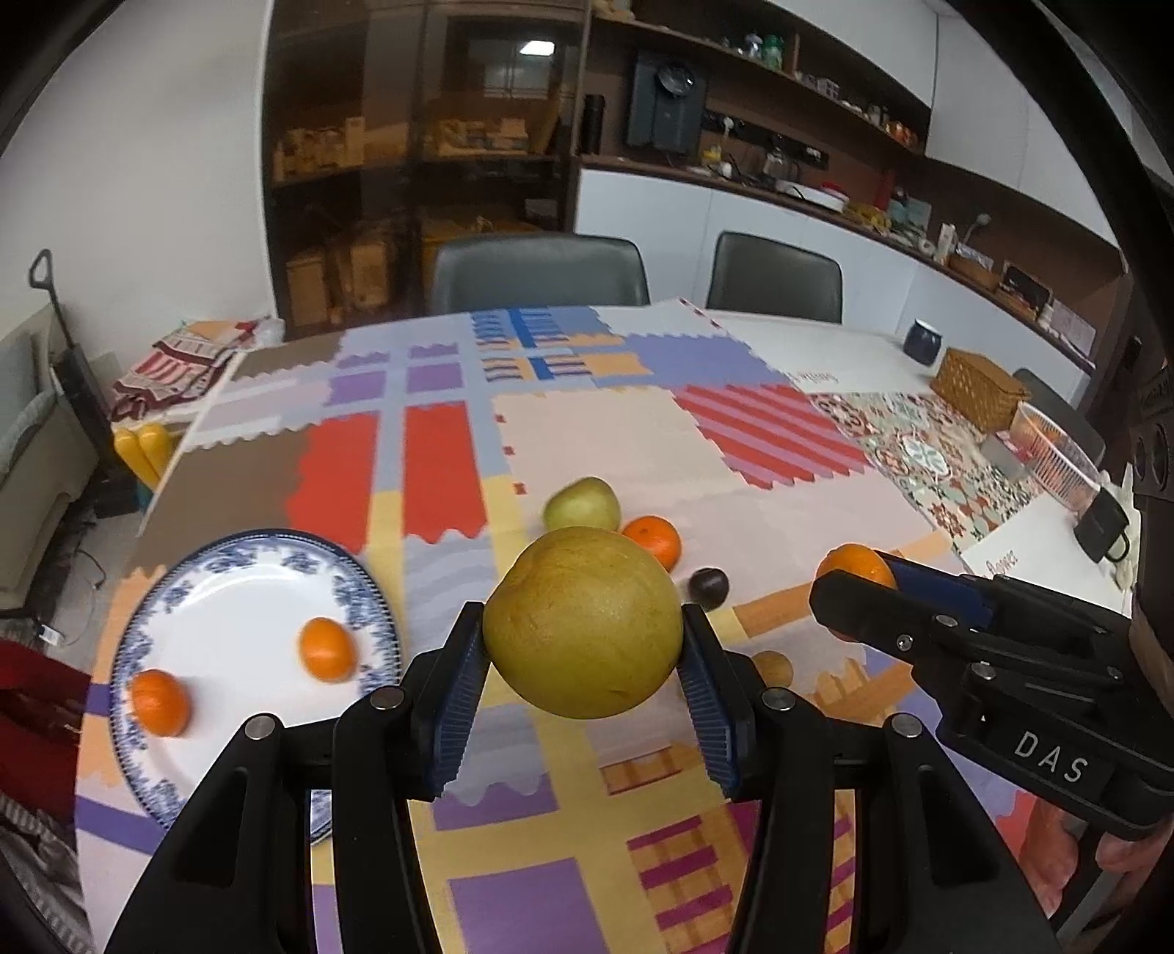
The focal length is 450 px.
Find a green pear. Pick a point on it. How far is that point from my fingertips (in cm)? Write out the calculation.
Where the fingertips would meet: pixel (581, 617), depth ≈ 13.1 cm
Green pear: pixel (585, 501), depth ≈ 27.6 cm
Forward = object depth - fingertip depth = 27.6 - 13.1 = 14.5 cm
Right of the fingertips ≈ 0.2 cm
Down from the fingertips ≈ -3.3 cm
Distance = √(forward² + right² + down²) = √(14.5² + 0.2² + (-3.3)²) = 14.9 cm
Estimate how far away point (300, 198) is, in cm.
86.9
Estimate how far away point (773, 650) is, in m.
0.26
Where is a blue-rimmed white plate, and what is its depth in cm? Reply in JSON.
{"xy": [221, 624], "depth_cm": 21.5}
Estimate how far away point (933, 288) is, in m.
1.37
